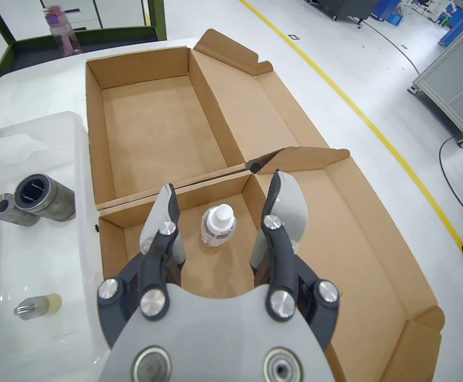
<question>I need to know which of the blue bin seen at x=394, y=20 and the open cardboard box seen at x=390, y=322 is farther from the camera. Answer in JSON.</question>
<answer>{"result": "blue bin"}</answer>
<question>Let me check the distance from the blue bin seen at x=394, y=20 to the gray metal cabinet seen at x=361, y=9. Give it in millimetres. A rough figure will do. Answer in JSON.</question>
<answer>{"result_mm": 1708}</answer>
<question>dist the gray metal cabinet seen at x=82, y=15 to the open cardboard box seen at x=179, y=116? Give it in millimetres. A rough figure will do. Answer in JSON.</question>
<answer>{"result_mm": 1800}</answer>
